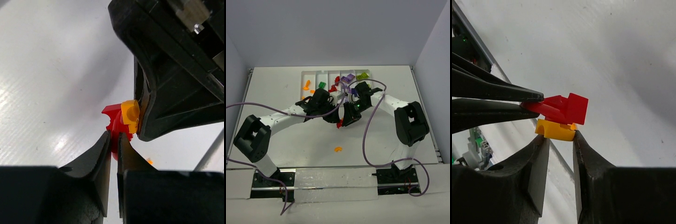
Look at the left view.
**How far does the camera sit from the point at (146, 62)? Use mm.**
78 millimetres.

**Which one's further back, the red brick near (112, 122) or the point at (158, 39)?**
The red brick near (112, 122).

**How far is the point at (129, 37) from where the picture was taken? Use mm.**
66 millimetres.

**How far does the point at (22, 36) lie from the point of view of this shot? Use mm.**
198 millimetres.

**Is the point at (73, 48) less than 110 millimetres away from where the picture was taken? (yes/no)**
No.

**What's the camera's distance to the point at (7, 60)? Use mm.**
196 millimetres.

